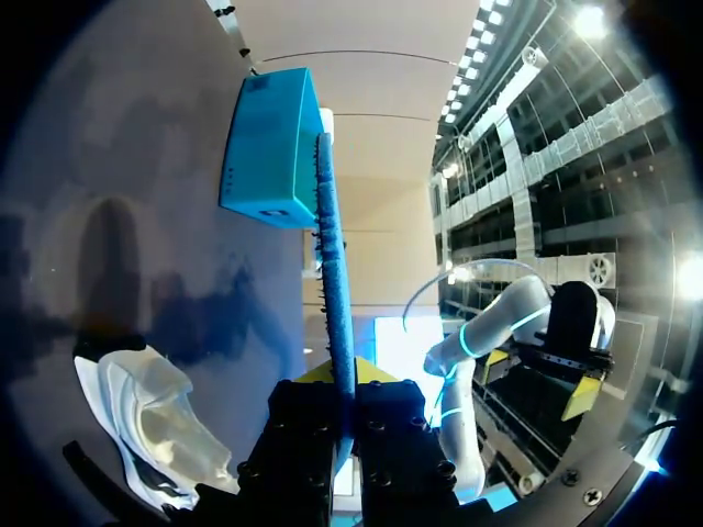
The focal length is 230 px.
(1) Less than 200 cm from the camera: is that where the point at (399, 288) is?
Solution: no
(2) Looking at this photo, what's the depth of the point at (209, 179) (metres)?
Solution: The camera is 0.309 m from the point at (209, 179).
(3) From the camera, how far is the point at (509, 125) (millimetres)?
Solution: Looks like 3626 mm.
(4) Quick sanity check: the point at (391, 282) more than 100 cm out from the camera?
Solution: yes
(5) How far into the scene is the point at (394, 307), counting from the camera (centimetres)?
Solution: 237.0 cm or so.
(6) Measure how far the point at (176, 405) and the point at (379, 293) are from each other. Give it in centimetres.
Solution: ~232.4 cm
